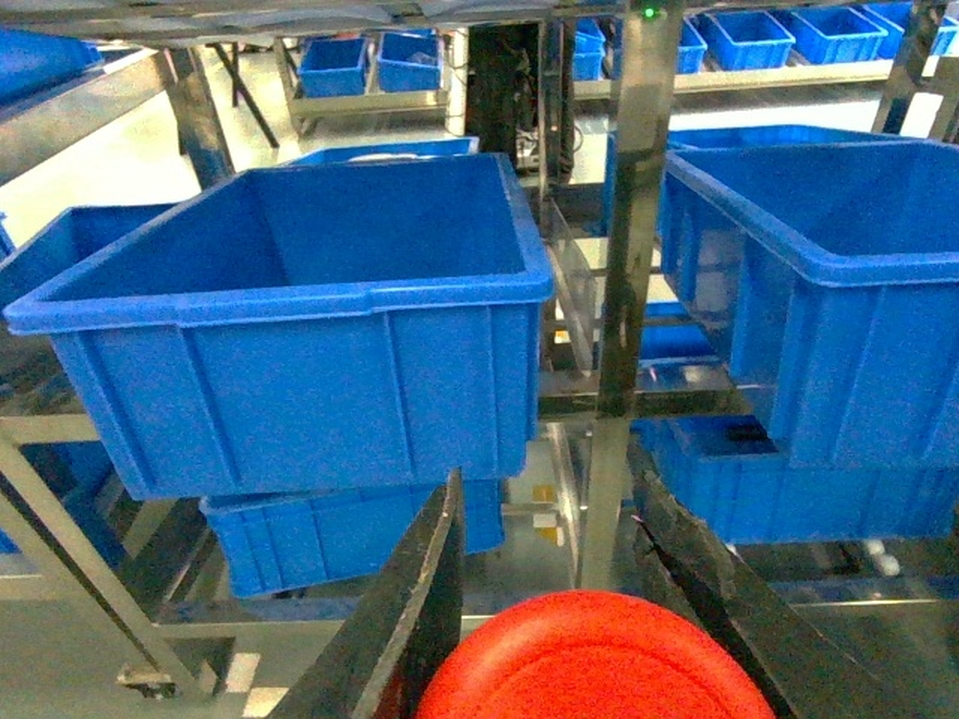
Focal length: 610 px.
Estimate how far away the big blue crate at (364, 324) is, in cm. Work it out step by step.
True size: about 31.6 cm
Edges: (55, 345), (539, 313)
Apparent size = sqrt((539 - 55)^2 + (345 - 313)^2) = 485 px
Depth = focal length * true size / apparent size = 610 * 31.6 / 485 = 39.7 cm
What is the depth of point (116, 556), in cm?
81.9
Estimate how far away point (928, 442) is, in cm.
44.0
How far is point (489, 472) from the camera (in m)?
0.462
